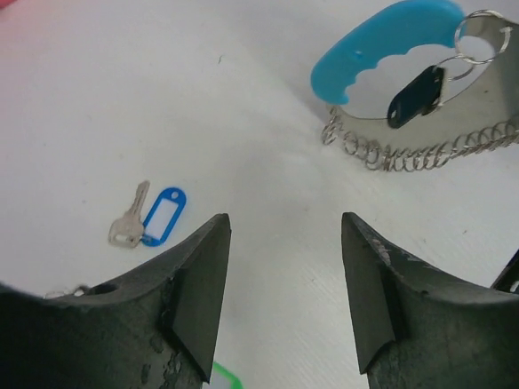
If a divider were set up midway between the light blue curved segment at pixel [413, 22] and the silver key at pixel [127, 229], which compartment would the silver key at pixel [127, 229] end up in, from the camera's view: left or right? left
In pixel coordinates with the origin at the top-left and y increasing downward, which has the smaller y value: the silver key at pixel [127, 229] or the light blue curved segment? the light blue curved segment
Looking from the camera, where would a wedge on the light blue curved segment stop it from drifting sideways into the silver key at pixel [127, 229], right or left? left
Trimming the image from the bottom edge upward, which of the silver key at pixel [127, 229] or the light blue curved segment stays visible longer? the light blue curved segment
